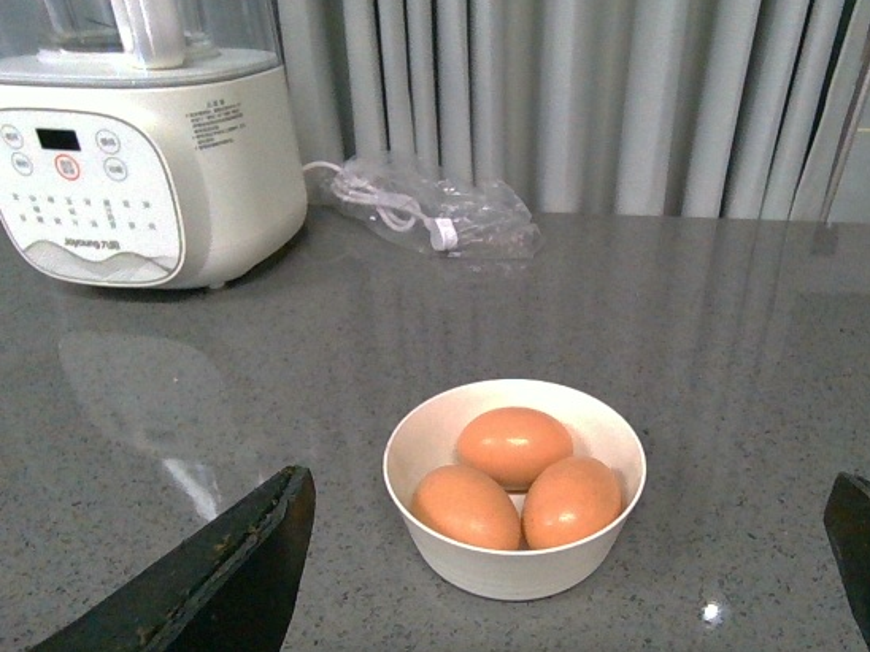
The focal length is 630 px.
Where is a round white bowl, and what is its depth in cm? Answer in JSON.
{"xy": [421, 444], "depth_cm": 31.7}
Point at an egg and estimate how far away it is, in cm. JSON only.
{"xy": [573, 500], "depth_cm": 26.6}
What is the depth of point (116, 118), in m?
0.435
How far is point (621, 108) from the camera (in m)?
0.706
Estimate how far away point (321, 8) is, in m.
0.647
